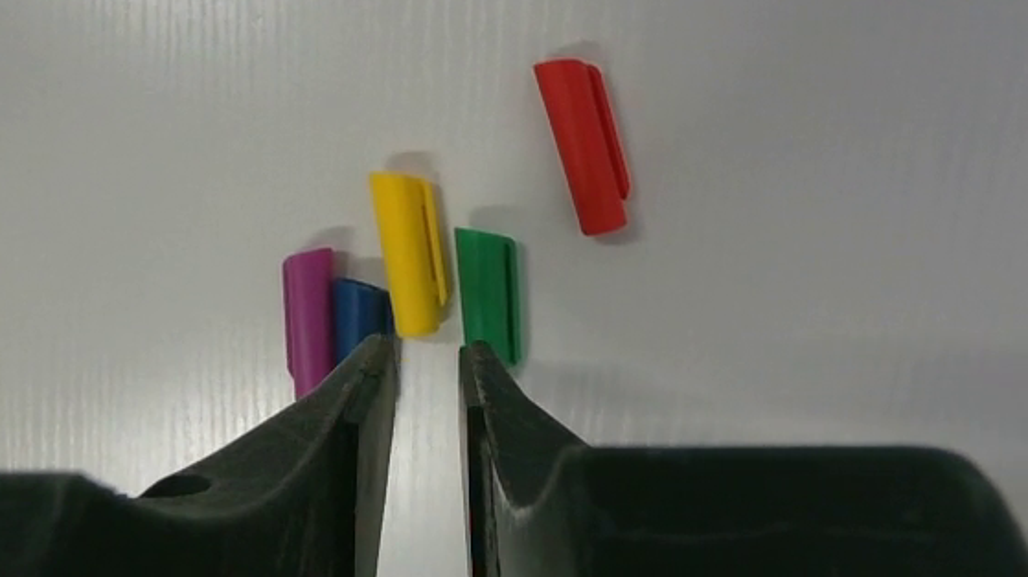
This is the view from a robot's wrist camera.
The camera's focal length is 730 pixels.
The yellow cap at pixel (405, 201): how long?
Roughly 4.0 cm.

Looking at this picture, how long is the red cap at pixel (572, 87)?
Roughly 4.0 cm.

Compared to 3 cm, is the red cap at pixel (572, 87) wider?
No.

